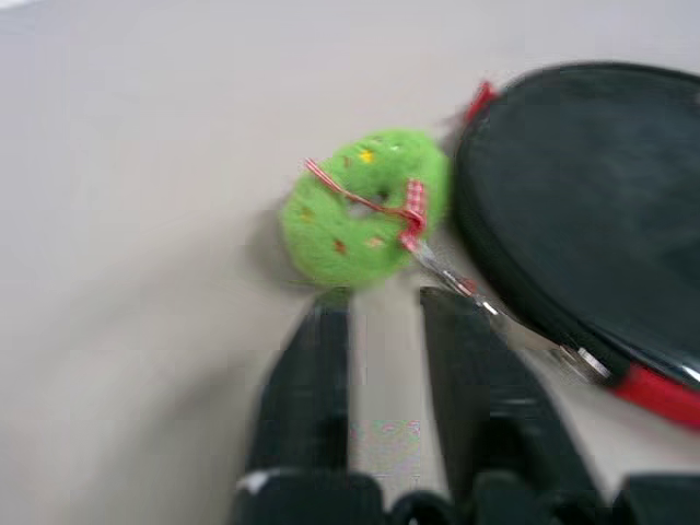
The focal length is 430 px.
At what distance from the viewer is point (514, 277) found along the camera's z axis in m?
0.147

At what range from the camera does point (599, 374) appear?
133 millimetres

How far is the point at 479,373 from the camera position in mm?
67

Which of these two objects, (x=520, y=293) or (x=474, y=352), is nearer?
(x=474, y=352)

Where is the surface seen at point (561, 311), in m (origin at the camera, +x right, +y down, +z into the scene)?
(0.067, 0.015, 0.137)

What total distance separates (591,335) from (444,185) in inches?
2.86

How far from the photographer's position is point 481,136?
0.186 metres

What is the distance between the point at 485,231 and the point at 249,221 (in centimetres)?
9.5

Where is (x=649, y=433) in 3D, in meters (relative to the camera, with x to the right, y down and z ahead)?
(0.092, 0.052, 0.131)

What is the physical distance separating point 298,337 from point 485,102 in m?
0.177

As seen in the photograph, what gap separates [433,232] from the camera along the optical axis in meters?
0.172

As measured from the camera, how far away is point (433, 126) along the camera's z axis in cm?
22.3

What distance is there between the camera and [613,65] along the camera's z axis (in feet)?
0.728

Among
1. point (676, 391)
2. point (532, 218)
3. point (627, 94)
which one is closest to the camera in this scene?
point (676, 391)

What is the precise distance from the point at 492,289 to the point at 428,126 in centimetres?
10.6

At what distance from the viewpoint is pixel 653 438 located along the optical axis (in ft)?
0.429

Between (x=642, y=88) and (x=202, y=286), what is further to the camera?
(x=642, y=88)

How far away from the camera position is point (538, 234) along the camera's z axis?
15.6 centimetres

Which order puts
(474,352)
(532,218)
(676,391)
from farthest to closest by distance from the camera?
(532,218) → (676,391) → (474,352)

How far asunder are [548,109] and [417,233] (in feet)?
0.342

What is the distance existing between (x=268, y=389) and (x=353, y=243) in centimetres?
8.4

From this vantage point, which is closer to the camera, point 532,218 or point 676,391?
point 676,391

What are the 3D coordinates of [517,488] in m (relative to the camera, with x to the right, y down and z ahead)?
(0.021, 0.028, 0.054)
